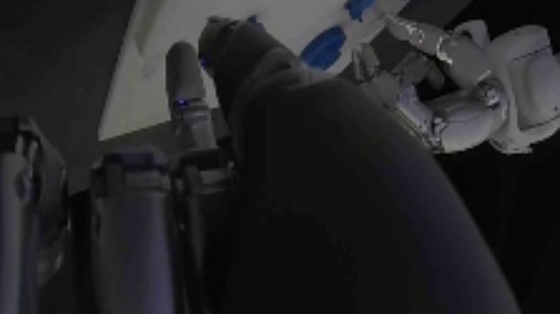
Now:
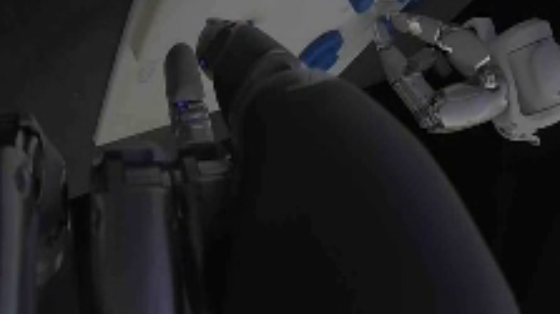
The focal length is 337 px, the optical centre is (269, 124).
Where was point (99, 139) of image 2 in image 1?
[102, 133]
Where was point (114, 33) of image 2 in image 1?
[118, 28]
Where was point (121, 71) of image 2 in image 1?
[125, 66]
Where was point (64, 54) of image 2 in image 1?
[68, 48]
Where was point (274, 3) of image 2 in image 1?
out of view
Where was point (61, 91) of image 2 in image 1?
[65, 86]
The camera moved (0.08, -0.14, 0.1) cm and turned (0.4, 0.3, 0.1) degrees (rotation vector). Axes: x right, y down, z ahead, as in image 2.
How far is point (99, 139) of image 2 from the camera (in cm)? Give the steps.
In image 1: (102, 133)
Lens distortion: too large to triangulate
Depth by eye ≈ 25.2 cm
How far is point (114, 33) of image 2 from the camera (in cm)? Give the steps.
In image 1: (118, 28)
Lens distortion: too large to triangulate
Depth by eye ≈ 17.9 cm
